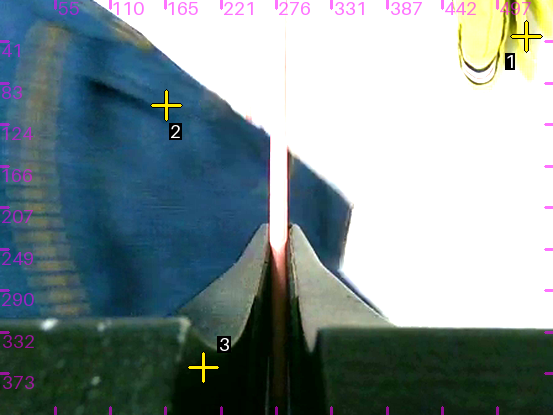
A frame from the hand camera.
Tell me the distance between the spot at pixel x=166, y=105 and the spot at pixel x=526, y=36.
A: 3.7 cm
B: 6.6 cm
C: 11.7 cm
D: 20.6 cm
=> D
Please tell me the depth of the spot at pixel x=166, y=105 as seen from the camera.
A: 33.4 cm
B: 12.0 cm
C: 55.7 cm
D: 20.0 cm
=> D
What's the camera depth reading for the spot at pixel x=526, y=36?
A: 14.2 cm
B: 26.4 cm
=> B
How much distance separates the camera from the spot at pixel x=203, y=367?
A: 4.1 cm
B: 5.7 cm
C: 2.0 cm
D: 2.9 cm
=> A
